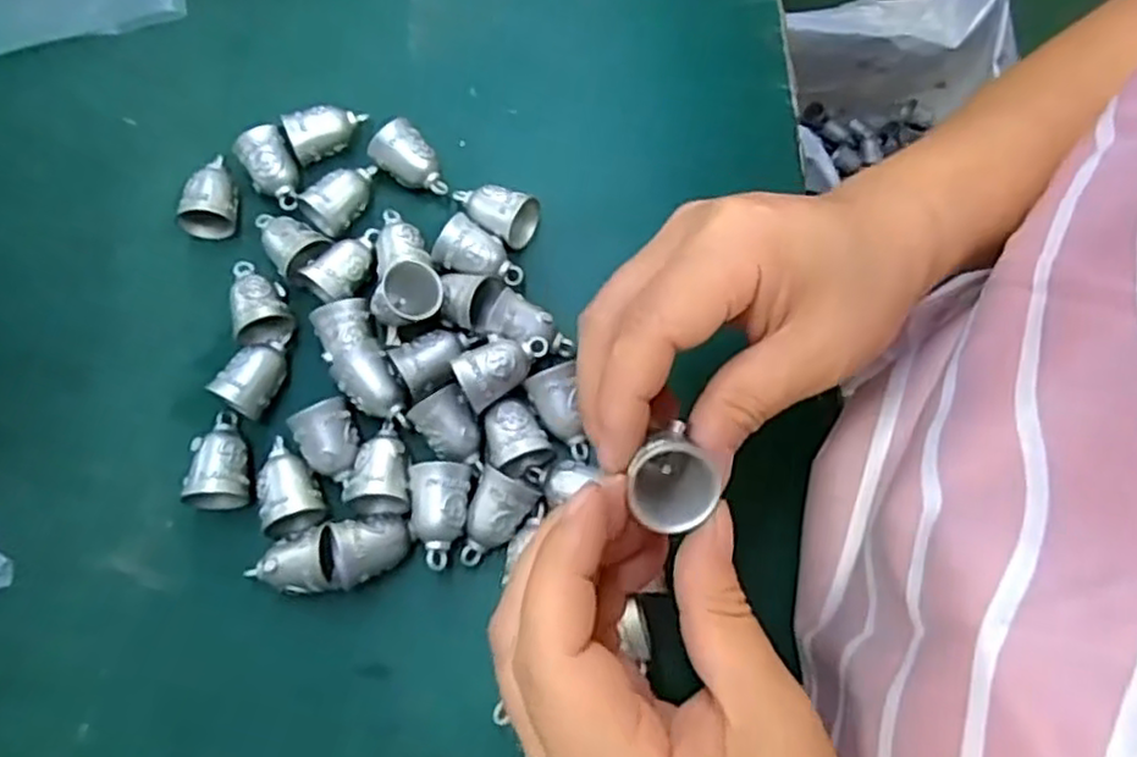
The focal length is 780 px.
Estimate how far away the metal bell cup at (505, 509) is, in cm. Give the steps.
Opposite edges: (512, 476), (471, 567)
True span ≈ 3.8 cm
Span in the image = √((512 − 471)² + (567 − 476)²) = 100 px
Distance from the camera = focal length × true span / span in the image = 780 × 3.8 / 100 = 29.6 cm
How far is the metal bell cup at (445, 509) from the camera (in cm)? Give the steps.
Opposite edges: (439, 460), (439, 571)
True span ≈ 4.3 cm
Span in the image = 571 − 460 = 111 px
Distance from the camera = focal length × true span / span in the image = 780 × 4.3 / 111 = 30.2 cm
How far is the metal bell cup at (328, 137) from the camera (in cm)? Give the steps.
Opposite edges: (289, 148), (366, 115)
True span ≈ 3.8 cm
Span in the image = √((366 − 289)² + (148 − 115)²) = 84 px
Distance from the camera = focal length × true span / span in the image = 780 × 3.8 / 84 = 35.3 cm
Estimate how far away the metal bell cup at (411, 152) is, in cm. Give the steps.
Opposite edges: (378, 128), (445, 195)
True span ≈ 4.3 cm
Span in the image = √((445 − 378)² + (195 − 128)²) = 95 px
Distance from the camera = focal length × true span / span in the image = 780 × 4.3 / 95 = 35.3 cm
